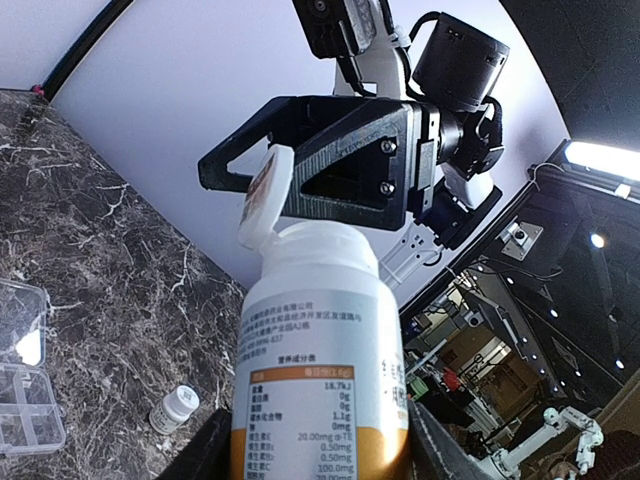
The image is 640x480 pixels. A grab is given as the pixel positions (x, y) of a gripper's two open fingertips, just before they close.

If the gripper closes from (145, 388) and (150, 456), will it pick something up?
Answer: No

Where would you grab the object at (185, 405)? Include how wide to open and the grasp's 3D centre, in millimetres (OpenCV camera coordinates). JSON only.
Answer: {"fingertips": [[152, 392], [188, 433]], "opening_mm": 50, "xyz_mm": [-132, 159, 274]}

